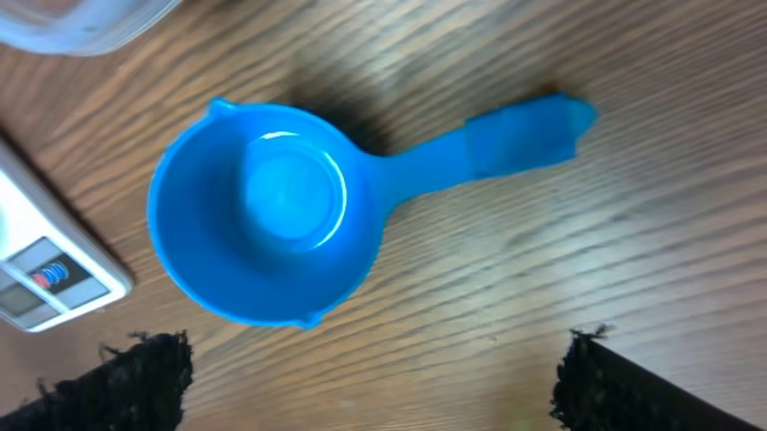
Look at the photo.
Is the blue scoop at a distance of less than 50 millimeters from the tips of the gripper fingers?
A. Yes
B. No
B
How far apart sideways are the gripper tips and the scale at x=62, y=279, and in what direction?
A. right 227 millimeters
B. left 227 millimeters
B
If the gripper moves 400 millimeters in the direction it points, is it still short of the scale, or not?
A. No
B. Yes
A
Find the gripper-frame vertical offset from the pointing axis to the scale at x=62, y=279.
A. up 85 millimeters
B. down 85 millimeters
B
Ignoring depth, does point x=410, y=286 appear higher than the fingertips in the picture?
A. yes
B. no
A
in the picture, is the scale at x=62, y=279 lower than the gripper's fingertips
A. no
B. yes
A
